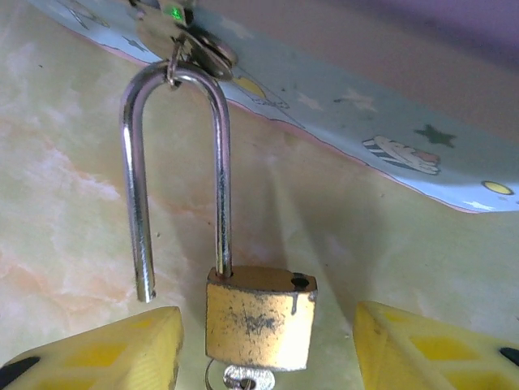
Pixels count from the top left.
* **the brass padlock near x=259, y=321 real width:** 29 mm.
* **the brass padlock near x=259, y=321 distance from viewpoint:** 85 mm.
